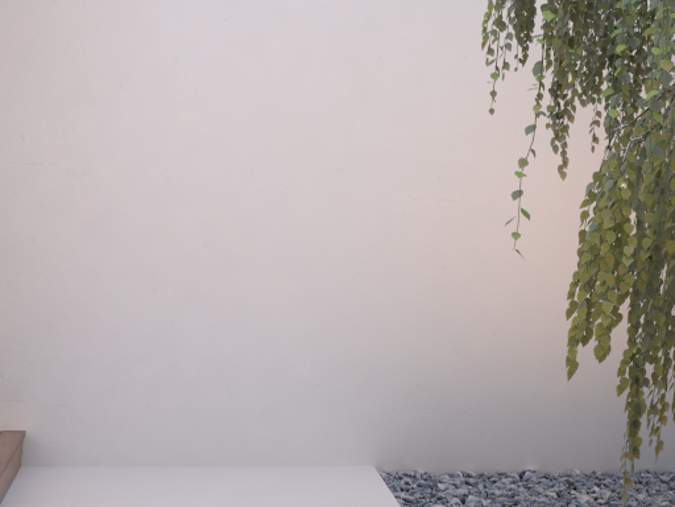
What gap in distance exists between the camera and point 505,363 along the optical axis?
15.6ft

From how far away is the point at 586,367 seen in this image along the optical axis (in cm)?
481

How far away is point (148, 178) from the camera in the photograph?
14.8 ft

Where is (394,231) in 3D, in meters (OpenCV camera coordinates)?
(0.24, -0.09, 4.66)

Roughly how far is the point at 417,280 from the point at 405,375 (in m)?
0.40

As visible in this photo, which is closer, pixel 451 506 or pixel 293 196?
pixel 451 506

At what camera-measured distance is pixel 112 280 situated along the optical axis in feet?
14.9

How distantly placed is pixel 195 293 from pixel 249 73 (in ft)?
2.89

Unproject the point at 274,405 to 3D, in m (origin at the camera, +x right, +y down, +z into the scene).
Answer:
(-0.22, 0.61, 4.65)

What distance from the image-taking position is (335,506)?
411cm

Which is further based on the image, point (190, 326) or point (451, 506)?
point (190, 326)

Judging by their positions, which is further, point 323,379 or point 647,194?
point 323,379

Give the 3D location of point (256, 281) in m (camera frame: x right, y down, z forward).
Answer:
(-0.30, 0.11, 4.60)

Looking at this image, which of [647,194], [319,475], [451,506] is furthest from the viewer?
[319,475]

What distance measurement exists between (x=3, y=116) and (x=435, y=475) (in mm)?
2182

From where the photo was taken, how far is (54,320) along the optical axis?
178 inches

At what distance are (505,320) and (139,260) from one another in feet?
4.86

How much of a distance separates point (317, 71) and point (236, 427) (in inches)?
56.7

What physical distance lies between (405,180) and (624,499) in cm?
273

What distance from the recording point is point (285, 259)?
461cm

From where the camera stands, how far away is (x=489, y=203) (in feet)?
15.4

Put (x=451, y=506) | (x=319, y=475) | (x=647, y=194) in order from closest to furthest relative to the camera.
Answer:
1. (x=647, y=194)
2. (x=451, y=506)
3. (x=319, y=475)

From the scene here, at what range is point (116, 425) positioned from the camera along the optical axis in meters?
4.58
